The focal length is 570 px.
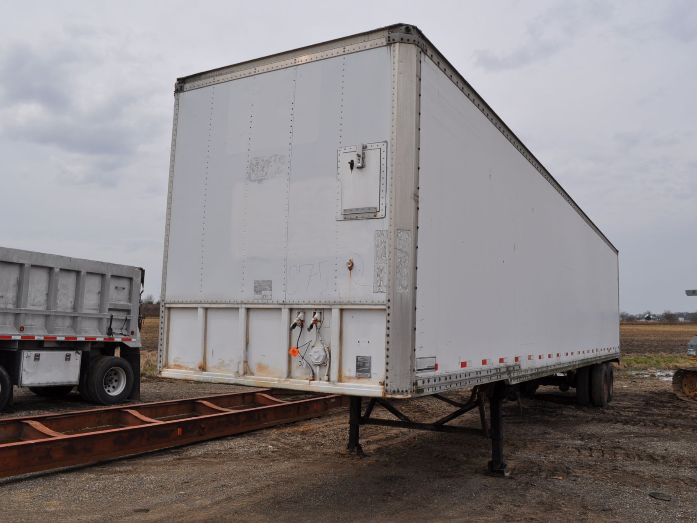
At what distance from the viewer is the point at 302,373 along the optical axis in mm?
5000

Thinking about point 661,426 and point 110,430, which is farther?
point 661,426

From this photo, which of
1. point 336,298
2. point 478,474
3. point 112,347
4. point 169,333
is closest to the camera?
point 336,298

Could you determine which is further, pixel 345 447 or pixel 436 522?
pixel 345 447

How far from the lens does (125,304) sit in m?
12.7

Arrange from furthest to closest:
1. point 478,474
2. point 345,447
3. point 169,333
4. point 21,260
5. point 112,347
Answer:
point 112,347 → point 21,260 → point 345,447 → point 478,474 → point 169,333

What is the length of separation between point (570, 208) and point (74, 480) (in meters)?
8.91

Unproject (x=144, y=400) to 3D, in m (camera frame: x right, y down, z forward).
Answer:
(-4.55, 3.09, 12.82)

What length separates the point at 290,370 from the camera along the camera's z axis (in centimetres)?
508

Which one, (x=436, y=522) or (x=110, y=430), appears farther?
(x=110, y=430)

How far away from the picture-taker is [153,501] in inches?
226

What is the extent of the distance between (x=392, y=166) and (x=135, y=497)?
4.22m

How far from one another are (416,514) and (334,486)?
1168 millimetres

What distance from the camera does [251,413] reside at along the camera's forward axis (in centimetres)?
904

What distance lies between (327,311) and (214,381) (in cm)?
143

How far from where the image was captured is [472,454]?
321 inches

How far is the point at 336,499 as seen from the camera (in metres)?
5.85

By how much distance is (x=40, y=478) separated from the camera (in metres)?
6.44

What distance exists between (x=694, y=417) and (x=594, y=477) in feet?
21.7

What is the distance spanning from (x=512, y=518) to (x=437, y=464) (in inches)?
83.1

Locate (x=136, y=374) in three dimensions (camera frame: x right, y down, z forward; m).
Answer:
(-4.60, 2.45, 12.51)

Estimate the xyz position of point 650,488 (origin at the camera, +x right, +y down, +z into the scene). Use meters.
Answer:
(3.52, 2.64, 6.62)

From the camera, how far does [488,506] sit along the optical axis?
5.77 metres
